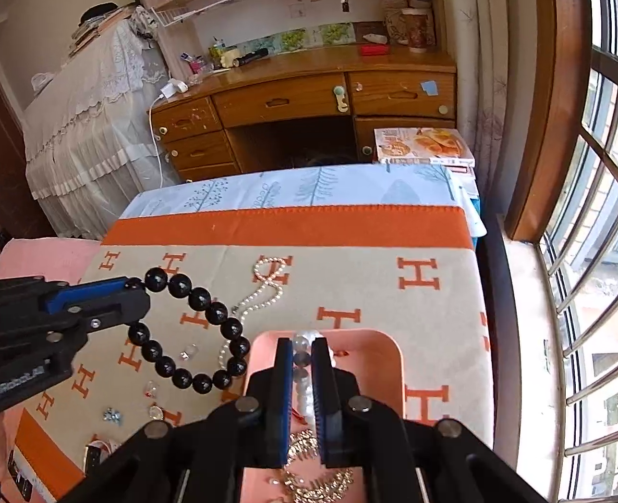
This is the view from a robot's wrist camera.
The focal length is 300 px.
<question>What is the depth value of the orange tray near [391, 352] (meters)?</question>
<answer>approx. 0.228 meters</answer>
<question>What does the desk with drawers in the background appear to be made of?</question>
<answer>The desk appears to be made of wood.</answer>
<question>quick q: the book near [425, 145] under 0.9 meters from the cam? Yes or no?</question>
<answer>yes</answer>
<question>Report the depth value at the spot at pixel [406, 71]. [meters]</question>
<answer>approx. 0.718 meters</answer>
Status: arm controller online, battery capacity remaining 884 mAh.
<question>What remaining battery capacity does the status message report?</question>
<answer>The status message reports a remaining battery capacity of 884 mAh.</answer>
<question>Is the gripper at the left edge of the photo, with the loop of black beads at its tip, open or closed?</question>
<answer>Closed on the beads</answer>
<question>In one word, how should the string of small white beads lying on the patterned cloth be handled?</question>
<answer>Gently</answer>
